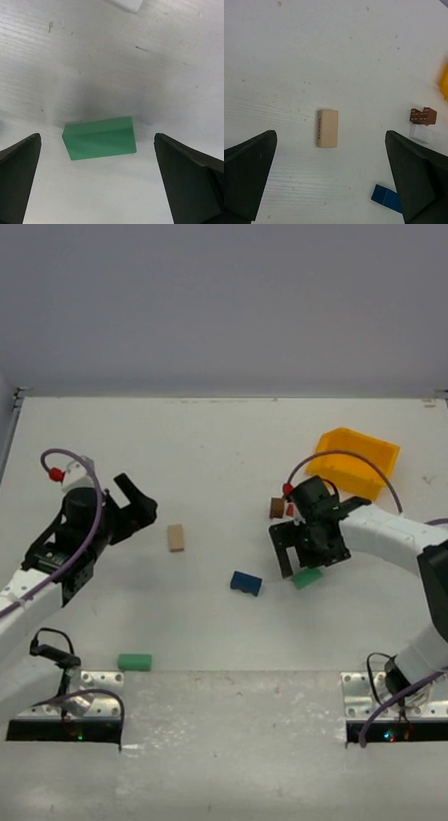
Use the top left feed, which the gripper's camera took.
The green block at pixel (99, 137): how wide, in millimetres? Answer in JSON. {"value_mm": 31}
Give the true size of the green block at pixel (99, 137) along its longest axis. (Unit: millimetres) Answer in JSON. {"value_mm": 58}
